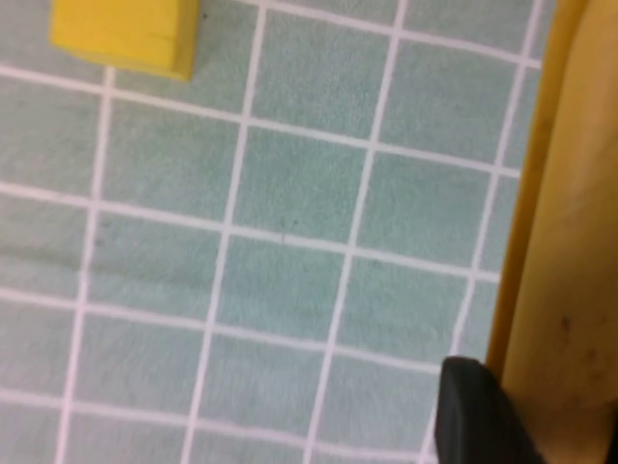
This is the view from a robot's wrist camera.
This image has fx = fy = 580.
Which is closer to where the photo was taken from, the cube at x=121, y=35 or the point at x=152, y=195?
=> cube at x=121, y=35
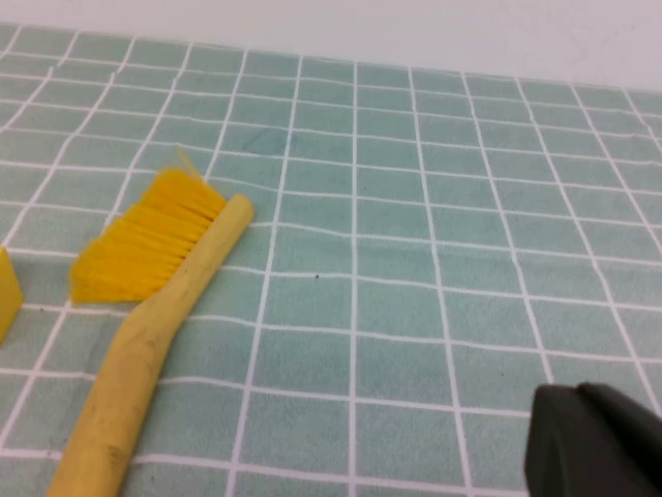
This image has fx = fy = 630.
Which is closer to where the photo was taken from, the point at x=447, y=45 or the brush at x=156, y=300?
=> brush at x=156, y=300
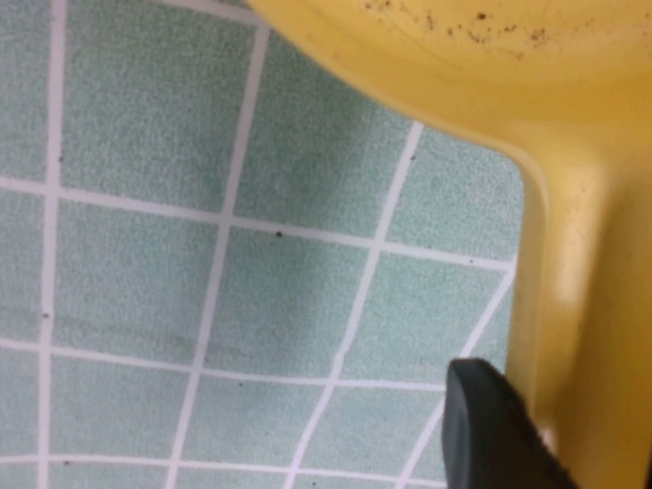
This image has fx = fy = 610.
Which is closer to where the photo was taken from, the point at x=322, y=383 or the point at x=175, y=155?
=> point at x=175, y=155
